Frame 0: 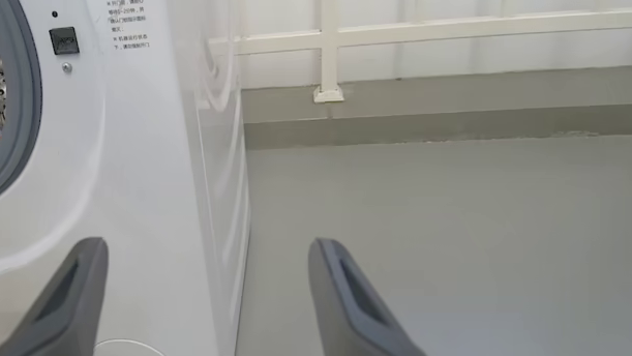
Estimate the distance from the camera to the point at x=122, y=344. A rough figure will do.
50 cm.

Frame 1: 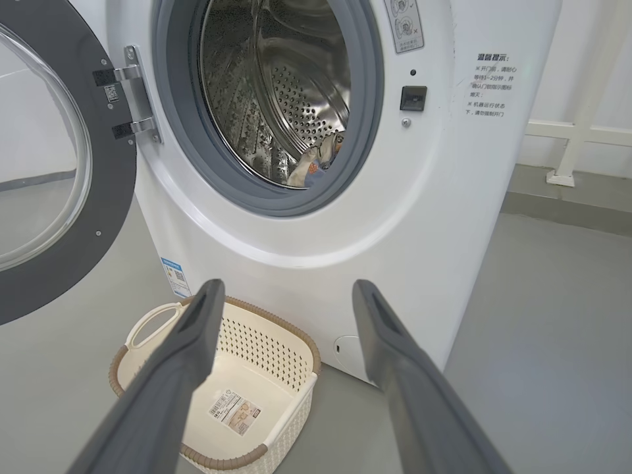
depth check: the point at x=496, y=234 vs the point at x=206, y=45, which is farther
The point at x=496, y=234.

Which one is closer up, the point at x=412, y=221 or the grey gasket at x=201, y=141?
The point at x=412, y=221.

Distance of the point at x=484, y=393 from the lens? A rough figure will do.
52 cm.

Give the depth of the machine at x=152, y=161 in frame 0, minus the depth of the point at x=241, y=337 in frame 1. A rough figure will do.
-16 cm.

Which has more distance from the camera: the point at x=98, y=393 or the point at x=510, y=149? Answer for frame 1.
The point at x=98, y=393.

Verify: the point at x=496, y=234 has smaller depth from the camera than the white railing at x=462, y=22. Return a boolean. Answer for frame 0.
True

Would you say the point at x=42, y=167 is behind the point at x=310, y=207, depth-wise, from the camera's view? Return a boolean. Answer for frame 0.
False

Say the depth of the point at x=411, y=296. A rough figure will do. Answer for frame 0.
75 cm.

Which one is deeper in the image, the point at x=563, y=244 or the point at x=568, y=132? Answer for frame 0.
The point at x=568, y=132.

